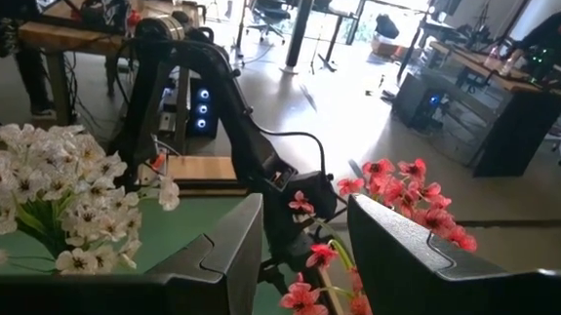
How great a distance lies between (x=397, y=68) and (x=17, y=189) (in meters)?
4.779

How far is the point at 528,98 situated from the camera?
110.23 inches

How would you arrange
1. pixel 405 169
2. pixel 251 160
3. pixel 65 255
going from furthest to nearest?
1. pixel 251 160
2. pixel 405 169
3. pixel 65 255

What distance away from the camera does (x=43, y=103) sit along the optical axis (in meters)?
1.909

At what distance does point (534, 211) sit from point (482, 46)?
6.101ft

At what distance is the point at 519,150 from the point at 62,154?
12.467 ft

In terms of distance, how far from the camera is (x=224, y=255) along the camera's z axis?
6.5 cm

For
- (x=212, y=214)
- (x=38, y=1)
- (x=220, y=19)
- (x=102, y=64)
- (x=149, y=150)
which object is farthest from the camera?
(x=220, y=19)

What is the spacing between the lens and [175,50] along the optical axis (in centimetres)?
45.7

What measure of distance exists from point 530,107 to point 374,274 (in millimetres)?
3616

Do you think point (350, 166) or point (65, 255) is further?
point (350, 166)

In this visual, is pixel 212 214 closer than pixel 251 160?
No

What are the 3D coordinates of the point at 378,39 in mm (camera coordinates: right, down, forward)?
(1413, -1708, 4557)

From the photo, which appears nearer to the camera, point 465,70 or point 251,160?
point 251,160

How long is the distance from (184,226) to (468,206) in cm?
262.3

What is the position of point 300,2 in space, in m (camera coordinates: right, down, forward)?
(0.239, -1.895, 3.851)

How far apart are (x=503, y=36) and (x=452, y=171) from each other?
1813 millimetres

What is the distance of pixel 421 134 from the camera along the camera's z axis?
11.678 ft

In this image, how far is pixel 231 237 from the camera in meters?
0.073

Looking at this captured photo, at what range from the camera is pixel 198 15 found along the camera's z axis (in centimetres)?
213.3

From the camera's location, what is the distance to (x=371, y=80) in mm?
4453

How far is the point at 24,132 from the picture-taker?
11.33 inches

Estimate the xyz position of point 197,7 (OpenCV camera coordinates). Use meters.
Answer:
(-0.593, -1.074, 2.257)
